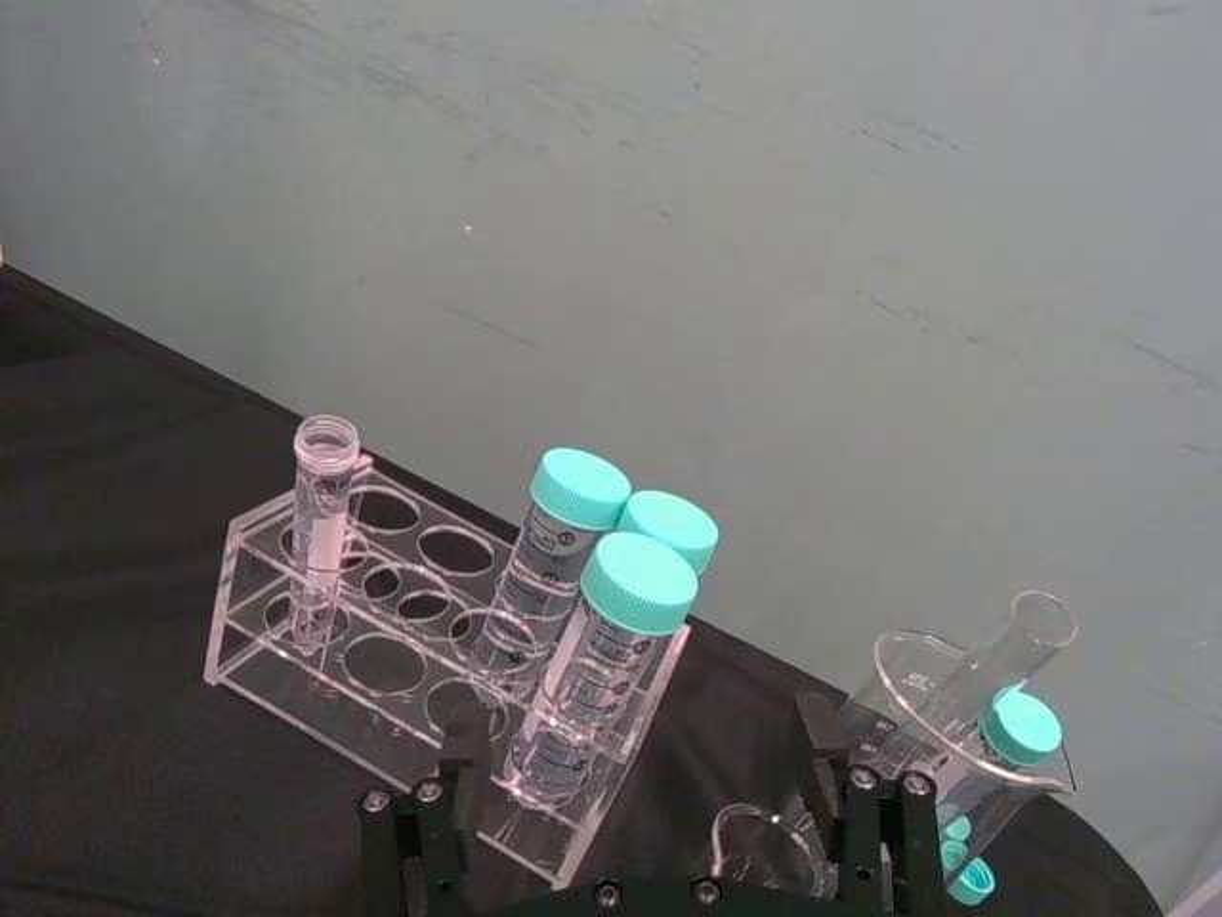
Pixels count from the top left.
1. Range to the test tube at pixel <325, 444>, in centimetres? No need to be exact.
23 centimetres.
